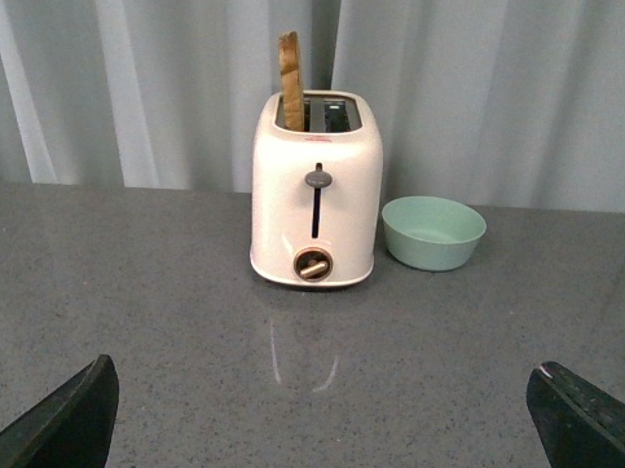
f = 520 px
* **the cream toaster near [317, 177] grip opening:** 0.12 meters
